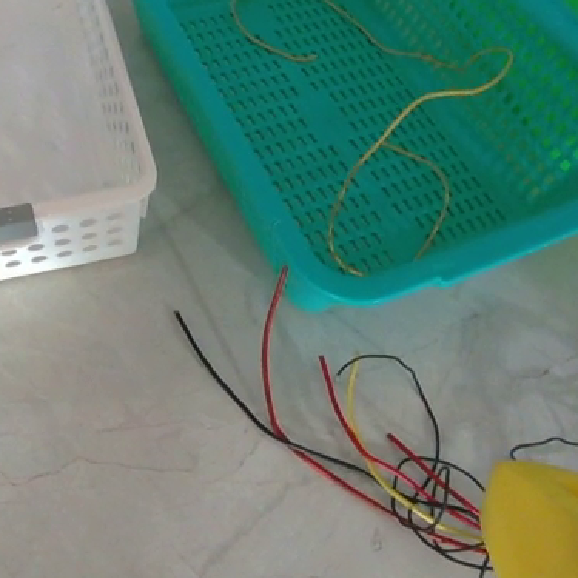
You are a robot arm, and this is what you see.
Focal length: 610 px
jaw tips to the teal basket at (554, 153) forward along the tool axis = 12.9 inches.
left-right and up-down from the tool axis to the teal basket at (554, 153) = Right by 9.0 inches / down by 1.4 inches.
